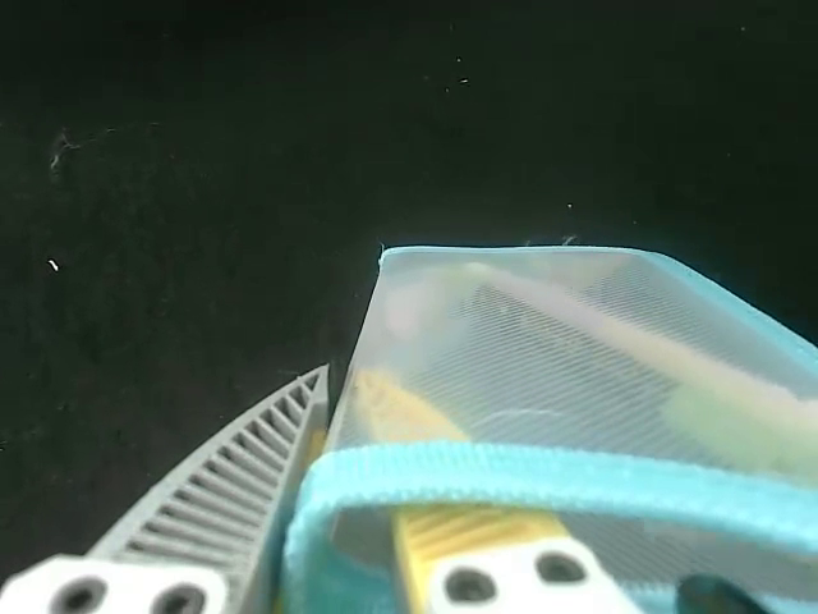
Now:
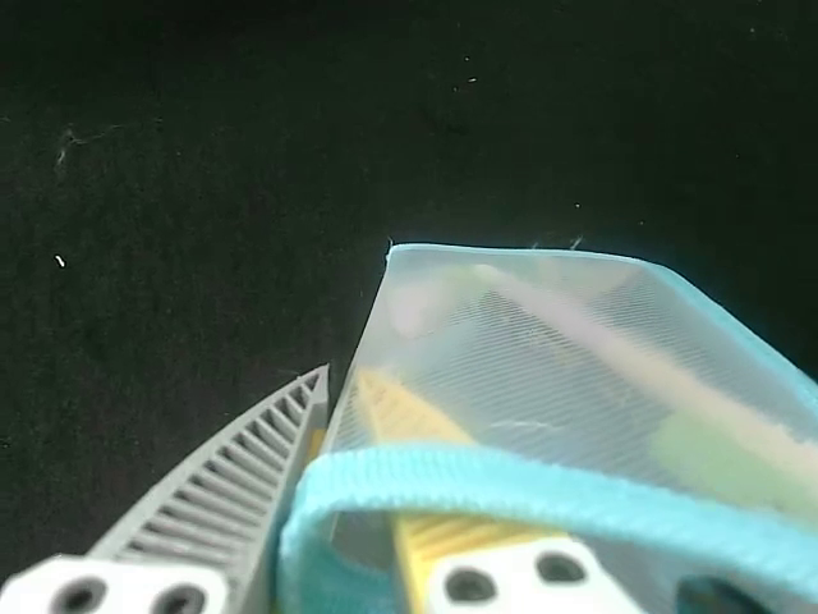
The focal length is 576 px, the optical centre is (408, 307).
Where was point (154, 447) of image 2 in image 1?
[151, 449]
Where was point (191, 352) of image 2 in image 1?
[187, 354]
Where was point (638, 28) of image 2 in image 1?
[629, 31]
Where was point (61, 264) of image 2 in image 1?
[55, 268]
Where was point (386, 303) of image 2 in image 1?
[381, 305]
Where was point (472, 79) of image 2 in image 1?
[464, 80]
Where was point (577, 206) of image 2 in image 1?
[570, 207]
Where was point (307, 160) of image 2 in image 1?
[302, 163]
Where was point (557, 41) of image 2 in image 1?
[550, 44]
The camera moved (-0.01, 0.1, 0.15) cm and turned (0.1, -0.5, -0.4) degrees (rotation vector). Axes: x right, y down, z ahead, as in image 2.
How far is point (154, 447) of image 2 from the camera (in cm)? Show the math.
Same point in image 1: (151, 449)
Lens distortion: small
Without the rotation = (151, 449) rotated by (-0.1, 0.5, 0.4) degrees = (156, 448)
Parallax in x = 156 - 154 = 2 px, too small to triangulate
Depth: about 22.0 cm
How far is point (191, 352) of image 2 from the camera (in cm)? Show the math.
Same point in image 1: (187, 354)
Lens distortion: small
Without the rotation = (187, 354) rotated by (-0.1, 0.5, 0.4) degrees = (192, 353)
Parallax in x = 192 - 191 = 1 px, too small to triangulate
Depth: about 22.3 cm
